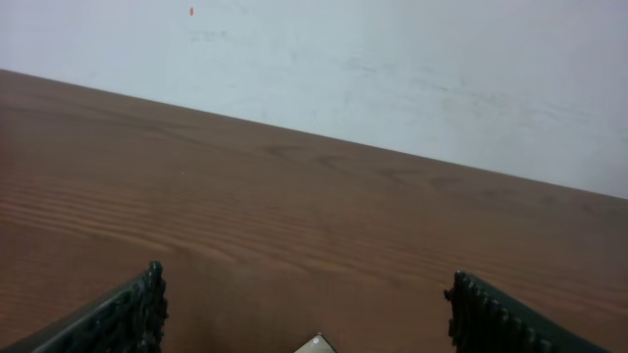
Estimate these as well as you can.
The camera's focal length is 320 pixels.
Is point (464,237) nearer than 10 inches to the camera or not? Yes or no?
no

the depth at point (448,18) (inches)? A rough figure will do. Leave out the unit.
21

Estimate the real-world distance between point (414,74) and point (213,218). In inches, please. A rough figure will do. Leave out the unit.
17

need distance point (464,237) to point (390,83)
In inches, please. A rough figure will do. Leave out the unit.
12

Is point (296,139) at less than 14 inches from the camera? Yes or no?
no

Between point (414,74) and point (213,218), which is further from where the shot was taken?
point (414,74)

